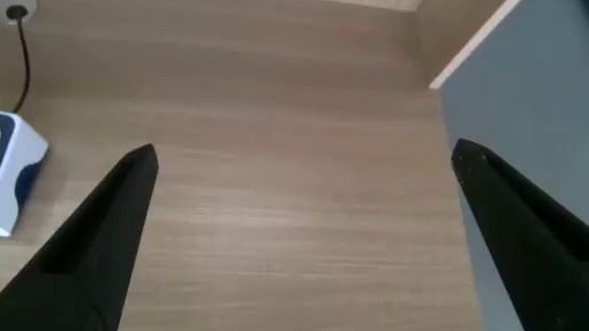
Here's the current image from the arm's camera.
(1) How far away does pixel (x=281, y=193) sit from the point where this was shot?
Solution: 47.0 centimetres
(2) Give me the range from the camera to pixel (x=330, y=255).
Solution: 45.5 centimetres
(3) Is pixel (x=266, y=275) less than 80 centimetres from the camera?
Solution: yes
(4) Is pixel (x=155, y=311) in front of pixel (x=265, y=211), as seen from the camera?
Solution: yes
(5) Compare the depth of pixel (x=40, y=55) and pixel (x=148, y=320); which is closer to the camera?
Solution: pixel (x=148, y=320)
